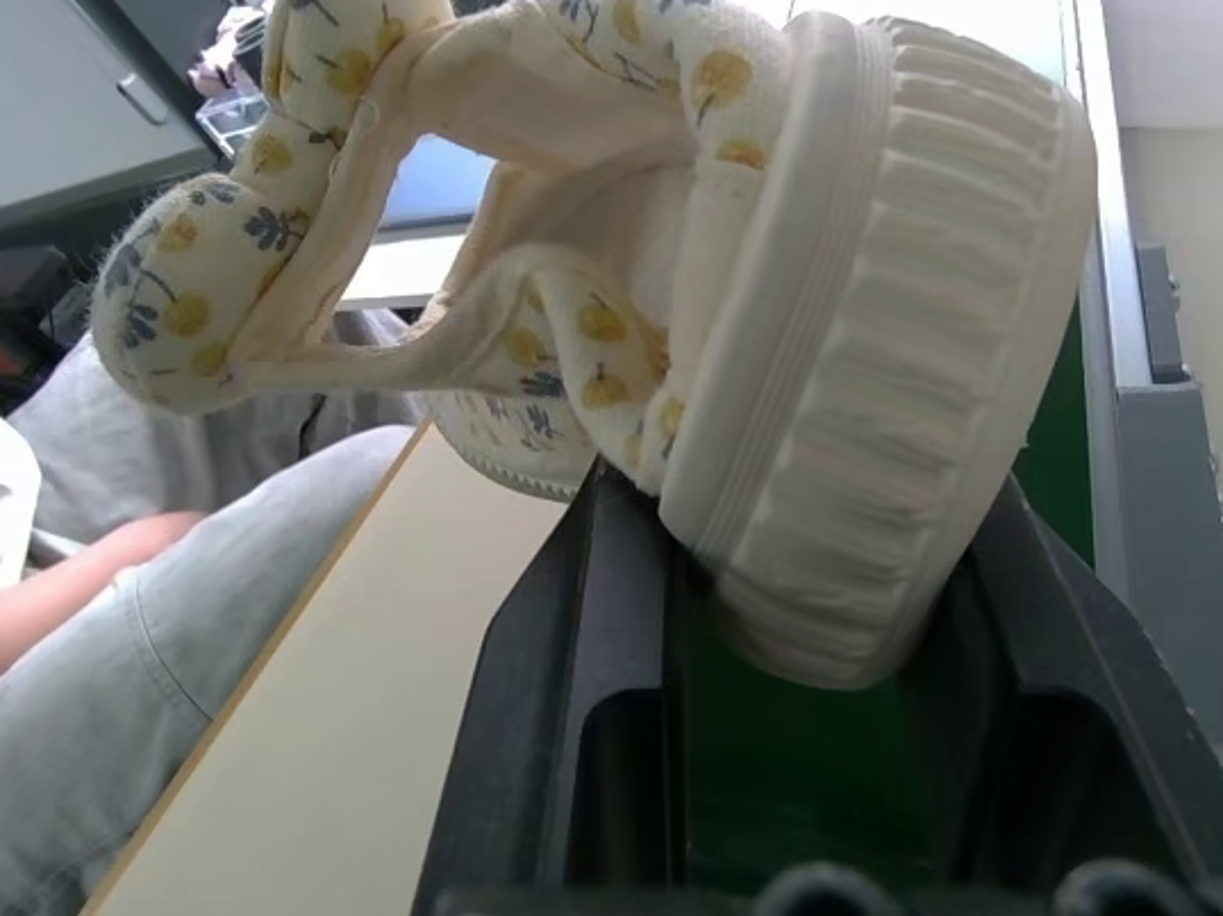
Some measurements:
**Question:** Hey, how wide's the ribbed sole? Answer in a sentence.
**Answer:** The physical width of the ribbed sole comes out to 2.4 cm.

**Question:** How far does the ribbed sole extend at its longest? Answer in a sentence.
**Answer:** The physical length of the ribbed sole comes to roughly 5.1 cm.

**Question:** Tell me the distance between the camera and the shoe. Answer in a sentence.
**Answer:** The camera is separated from the shoe by 6.0 cm.

